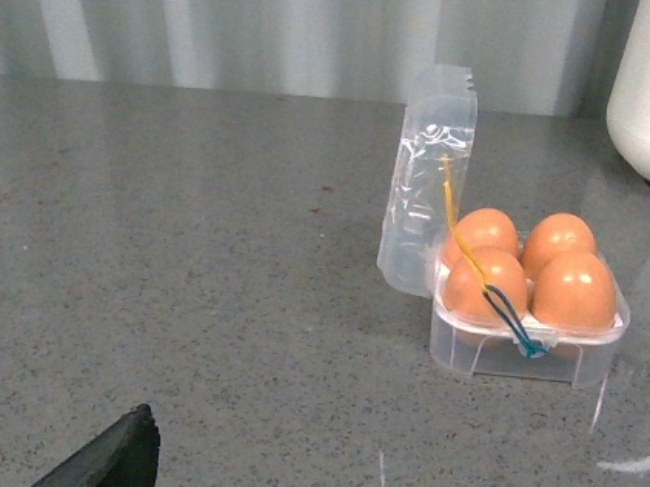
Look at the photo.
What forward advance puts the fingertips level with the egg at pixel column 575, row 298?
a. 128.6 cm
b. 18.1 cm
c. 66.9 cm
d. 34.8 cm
b.
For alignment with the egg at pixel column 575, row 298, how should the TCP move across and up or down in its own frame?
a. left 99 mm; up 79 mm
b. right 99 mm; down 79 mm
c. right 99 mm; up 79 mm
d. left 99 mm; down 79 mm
b.
